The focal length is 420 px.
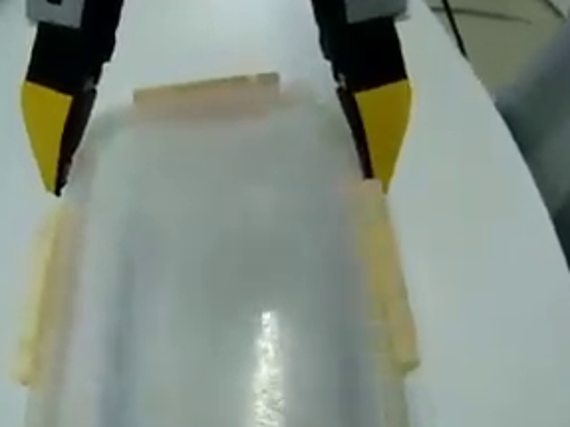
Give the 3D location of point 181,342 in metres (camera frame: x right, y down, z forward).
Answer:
(-0.041, 0.052, 0.162)

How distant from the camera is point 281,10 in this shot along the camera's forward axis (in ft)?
1.13

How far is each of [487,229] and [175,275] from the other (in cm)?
16.8

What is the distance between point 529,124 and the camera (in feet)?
0.87

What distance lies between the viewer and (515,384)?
0.17 meters

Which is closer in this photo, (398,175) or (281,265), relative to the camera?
(281,265)

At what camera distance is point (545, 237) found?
21.6cm

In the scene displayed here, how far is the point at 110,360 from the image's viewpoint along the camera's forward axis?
0.507ft

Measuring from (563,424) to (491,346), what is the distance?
6.0 centimetres

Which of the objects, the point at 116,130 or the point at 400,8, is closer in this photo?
the point at 400,8

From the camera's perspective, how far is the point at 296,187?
0.21 m

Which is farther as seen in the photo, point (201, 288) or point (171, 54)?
point (171, 54)

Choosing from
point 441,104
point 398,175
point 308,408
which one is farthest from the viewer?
point 441,104

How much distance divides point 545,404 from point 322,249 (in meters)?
0.14

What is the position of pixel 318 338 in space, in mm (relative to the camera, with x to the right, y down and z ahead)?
(15, 50, 167)

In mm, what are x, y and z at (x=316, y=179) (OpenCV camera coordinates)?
(16, -17, 211)

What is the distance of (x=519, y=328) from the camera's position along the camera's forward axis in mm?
186

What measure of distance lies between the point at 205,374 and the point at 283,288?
0.05 meters

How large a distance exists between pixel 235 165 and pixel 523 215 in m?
0.17

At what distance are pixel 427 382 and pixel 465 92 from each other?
211 mm

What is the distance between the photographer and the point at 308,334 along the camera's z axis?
168mm

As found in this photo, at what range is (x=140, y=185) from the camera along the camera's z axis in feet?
0.66

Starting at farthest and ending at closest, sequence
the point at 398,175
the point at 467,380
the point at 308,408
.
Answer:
1. the point at 398,175
2. the point at 467,380
3. the point at 308,408
